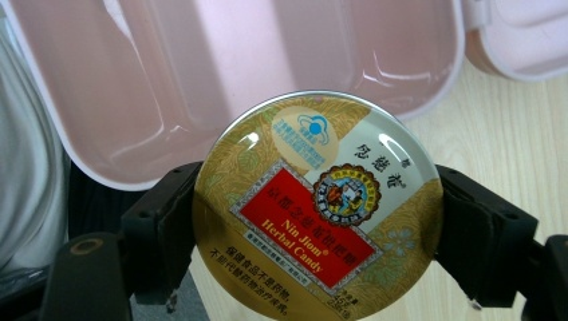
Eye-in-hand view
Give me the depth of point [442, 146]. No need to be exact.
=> I'd estimate 10 in.
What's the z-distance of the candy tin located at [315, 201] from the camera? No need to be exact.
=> I'd say 3 in.
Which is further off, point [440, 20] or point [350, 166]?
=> The farther one is point [440, 20].
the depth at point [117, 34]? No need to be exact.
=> Maybe 9 in.
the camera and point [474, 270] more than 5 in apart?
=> No.
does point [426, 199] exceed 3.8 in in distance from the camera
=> No.
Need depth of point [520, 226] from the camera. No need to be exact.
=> It's roughly 2 in from the lens.
